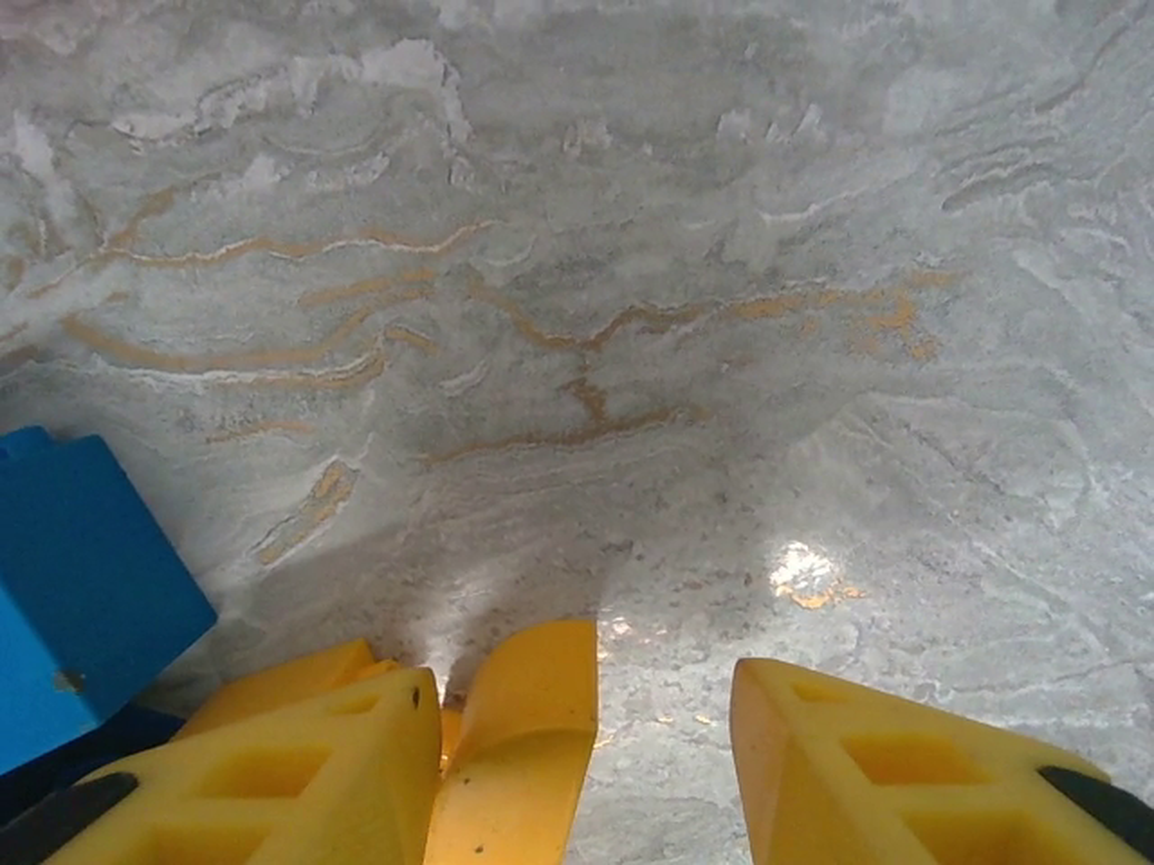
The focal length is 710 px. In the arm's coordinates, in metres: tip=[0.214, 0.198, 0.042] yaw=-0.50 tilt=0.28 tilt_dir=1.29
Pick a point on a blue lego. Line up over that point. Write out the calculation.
Blue lego: pixel (101, 604)
Spot straight below the gripper: (589, 672)
Error right in the picture ≈ -0.072 m
Error up in the picture ≈ 0.010 m
Picture right, in the arm's axes = (cos(yaw), sin(yaw)) = (cos(-0.50), sin(-0.50)) = (0.878, -0.479)
Picture up, in the arm's axes = (-sin(yaw), cos(yaw)) = (0.479, 0.878)
Move = error right × picture right + error up × picture up = -0.072 × (0.878, -0.479) + 0.010 × (0.479, 0.878) = (-0.058, 0.043) m
Target = tip + move = (0.214, 0.198) + (-0.058, 0.043) = (0.156, 0.241) m
Length of the move = √((-0.058)² + 0.043²) = 0.072 m
Lined up before moving (within 0.02 m)? 0.072 ≥ 0.02, so no
